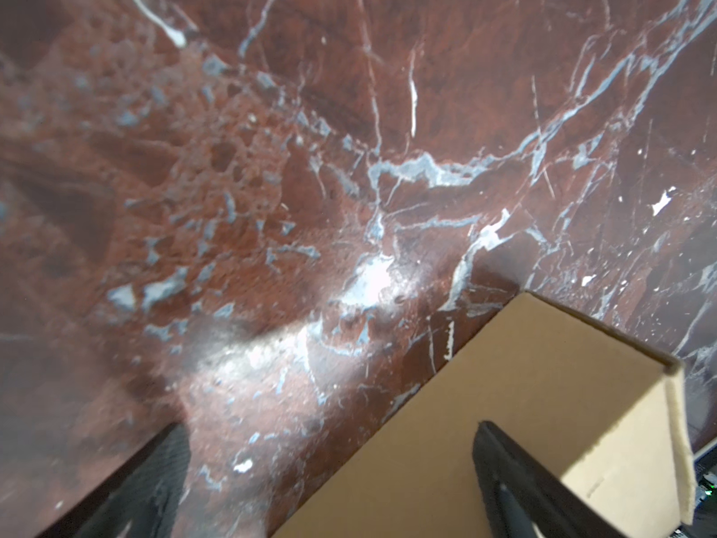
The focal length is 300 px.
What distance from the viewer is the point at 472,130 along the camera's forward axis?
0.101m

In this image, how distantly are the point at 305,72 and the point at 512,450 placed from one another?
104mm

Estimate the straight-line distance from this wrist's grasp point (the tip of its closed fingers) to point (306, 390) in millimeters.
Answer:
20

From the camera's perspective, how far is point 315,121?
79 millimetres

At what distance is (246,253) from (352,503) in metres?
0.099

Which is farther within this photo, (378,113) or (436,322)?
(436,322)

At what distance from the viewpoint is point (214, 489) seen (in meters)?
0.107

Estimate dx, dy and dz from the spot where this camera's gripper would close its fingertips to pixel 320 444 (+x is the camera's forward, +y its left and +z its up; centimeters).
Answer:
(2.7, 0.6, -1.6)

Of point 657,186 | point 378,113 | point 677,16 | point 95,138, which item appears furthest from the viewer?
point 657,186

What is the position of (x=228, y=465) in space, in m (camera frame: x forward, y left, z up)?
(0.106, 0.047, -0.066)

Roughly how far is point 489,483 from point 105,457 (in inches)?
4.49

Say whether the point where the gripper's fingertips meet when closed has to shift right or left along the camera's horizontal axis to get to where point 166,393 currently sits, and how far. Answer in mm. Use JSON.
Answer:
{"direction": "left", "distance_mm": 49}

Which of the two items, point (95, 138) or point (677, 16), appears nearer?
point (95, 138)

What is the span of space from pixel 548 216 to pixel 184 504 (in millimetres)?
173

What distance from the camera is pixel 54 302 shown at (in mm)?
67

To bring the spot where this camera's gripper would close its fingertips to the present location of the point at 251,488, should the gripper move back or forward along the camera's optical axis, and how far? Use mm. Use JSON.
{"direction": "forward", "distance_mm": 20}

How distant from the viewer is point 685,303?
8.31 inches

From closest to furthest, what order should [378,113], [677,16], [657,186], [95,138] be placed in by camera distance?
[95,138] → [378,113] → [677,16] → [657,186]

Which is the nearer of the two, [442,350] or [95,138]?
[95,138]

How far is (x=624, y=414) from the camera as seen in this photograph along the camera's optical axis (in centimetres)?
9.3

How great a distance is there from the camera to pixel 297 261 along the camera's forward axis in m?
0.091

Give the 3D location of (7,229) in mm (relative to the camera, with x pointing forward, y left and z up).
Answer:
(59, 77, 8)

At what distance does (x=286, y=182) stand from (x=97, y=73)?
45 millimetres

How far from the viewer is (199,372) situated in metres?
0.089

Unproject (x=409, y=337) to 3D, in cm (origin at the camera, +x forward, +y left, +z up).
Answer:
(12.1, -1.9, -2.5)

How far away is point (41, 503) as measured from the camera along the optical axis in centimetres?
8.2

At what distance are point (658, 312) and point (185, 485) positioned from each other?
266 millimetres
